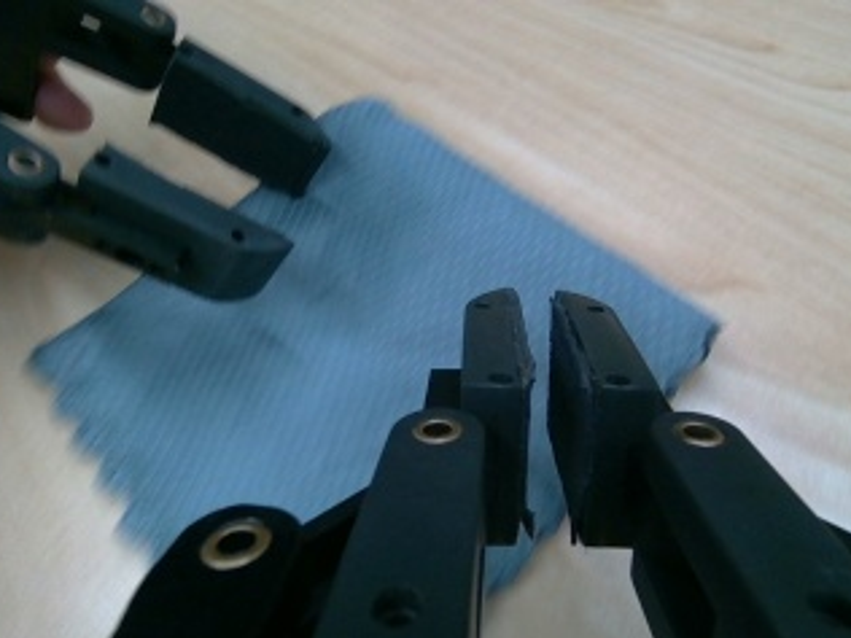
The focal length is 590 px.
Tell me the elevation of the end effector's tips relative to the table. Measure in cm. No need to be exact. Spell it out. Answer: Three centimetres
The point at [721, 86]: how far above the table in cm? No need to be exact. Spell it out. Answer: Zero centimetres
